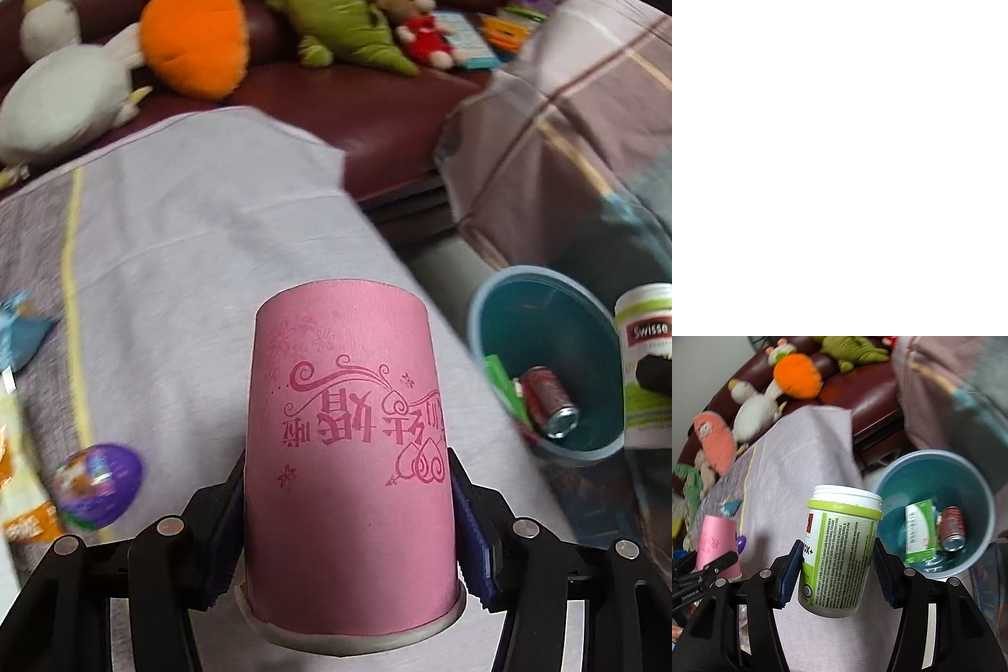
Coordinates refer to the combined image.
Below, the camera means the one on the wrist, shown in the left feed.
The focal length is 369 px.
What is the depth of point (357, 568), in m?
0.069
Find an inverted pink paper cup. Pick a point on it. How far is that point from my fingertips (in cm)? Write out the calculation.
Where the fingertips would meet: at (345, 462), depth ≈ 13.1 cm
Inverted pink paper cup: at (351, 456), depth ≈ 7.8 cm
Ahead = object depth - fingertip depth = 7.8 - 13.1 = -5.3 cm
Right of the fingertips ≈ 0.1 cm
Down from the fingertips ≈ -1.5 cm
Total distance = √(ahead² + right² + down²) = √((-5.3)² + 0.1² + (-1.5)²) = 5.5 cm
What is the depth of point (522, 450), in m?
0.221
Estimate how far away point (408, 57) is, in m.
0.769
